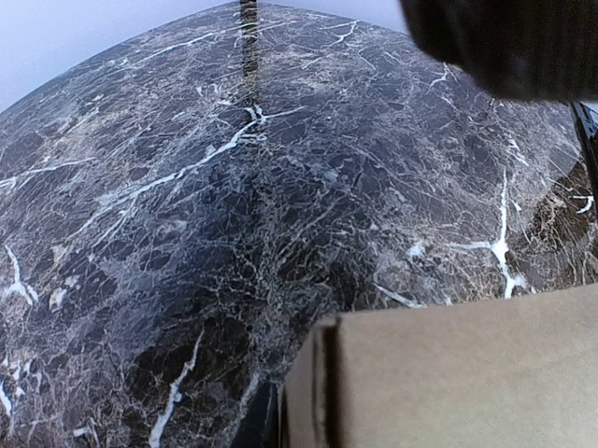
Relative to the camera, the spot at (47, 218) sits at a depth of 0.195 metres.
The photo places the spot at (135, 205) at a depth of 0.204 metres.
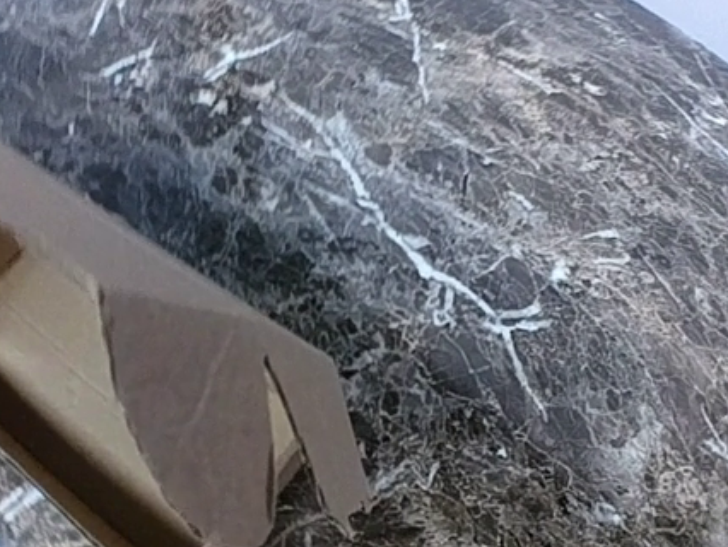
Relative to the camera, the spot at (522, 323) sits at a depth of 0.269 metres.
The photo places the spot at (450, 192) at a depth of 0.307 metres.
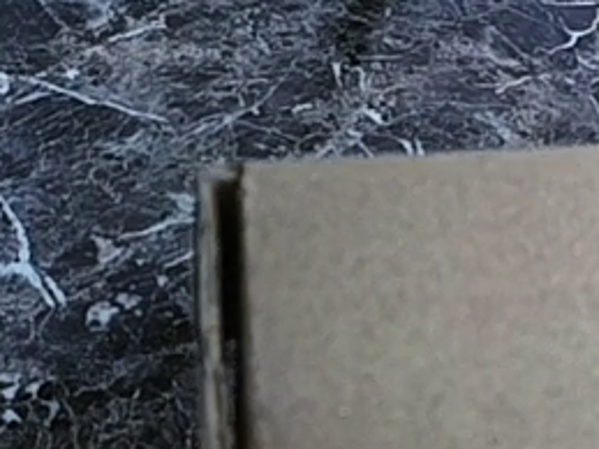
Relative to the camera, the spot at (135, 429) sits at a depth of 0.310 metres.
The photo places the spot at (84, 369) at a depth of 0.320 metres.
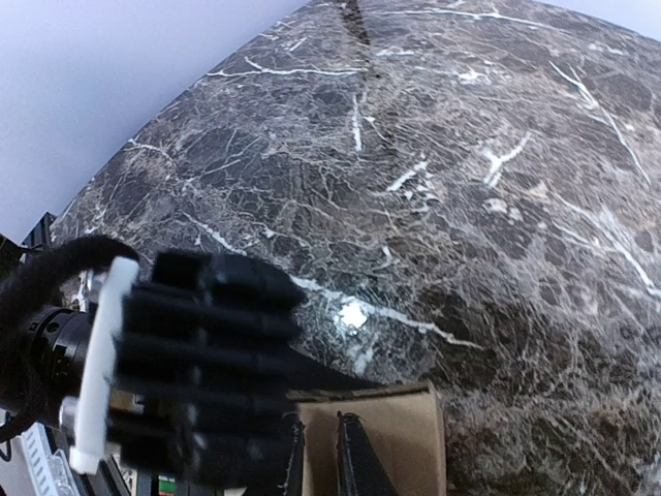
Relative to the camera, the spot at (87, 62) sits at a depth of 0.402 metres.
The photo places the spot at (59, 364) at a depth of 0.102 metres.
